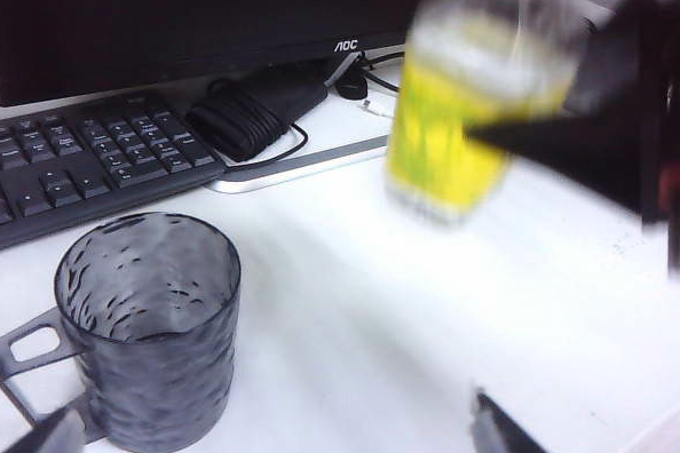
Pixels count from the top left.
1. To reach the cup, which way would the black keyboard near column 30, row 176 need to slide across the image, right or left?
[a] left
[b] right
[b]
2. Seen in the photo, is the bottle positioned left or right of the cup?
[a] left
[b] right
[b]
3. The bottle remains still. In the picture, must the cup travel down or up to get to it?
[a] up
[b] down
[a]
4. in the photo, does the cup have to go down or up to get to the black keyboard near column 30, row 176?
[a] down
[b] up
[b]
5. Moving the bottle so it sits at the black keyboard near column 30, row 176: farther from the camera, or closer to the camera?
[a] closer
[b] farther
[b]
